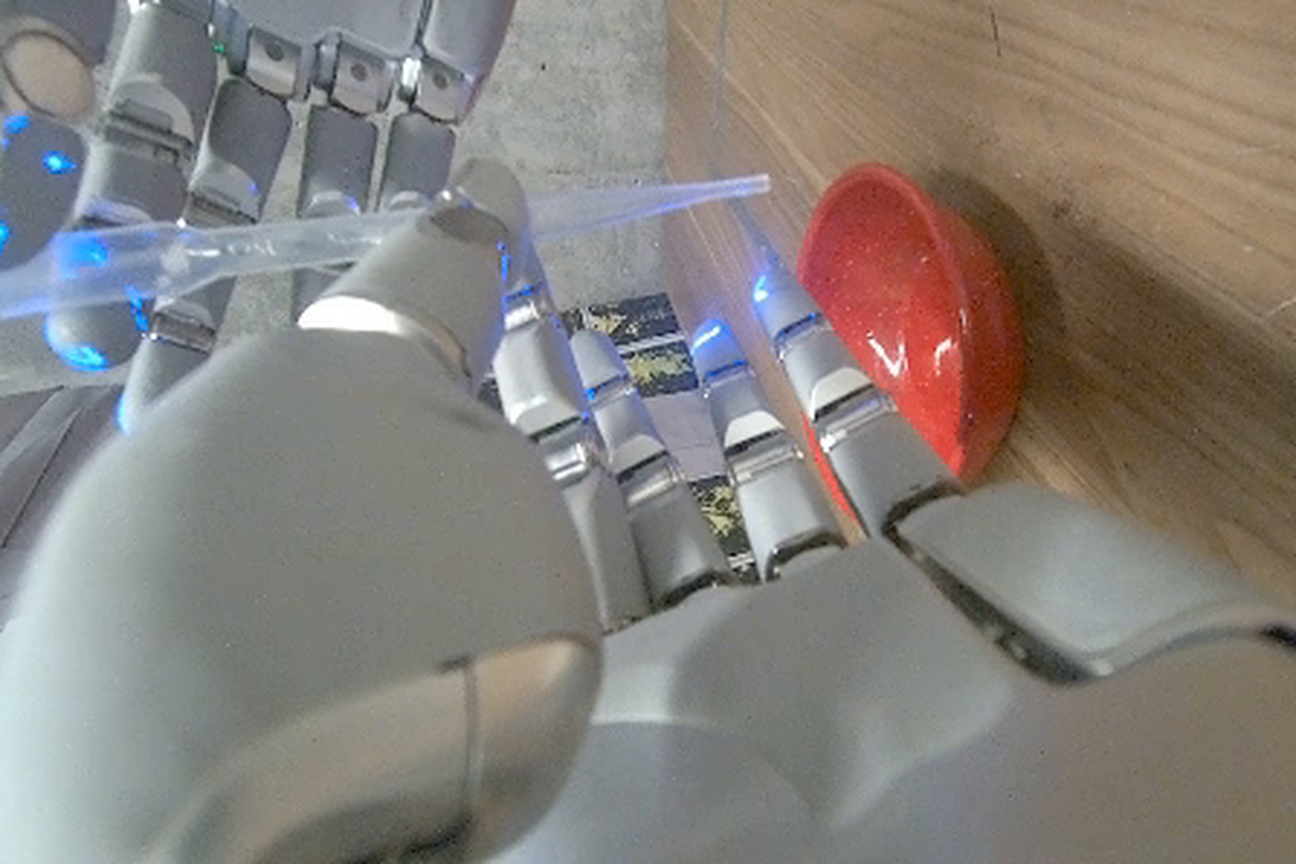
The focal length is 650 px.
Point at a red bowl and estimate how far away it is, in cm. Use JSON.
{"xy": [903, 273], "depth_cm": 34.1}
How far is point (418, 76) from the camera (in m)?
0.187
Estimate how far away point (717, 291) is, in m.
0.723
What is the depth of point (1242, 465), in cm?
19.8
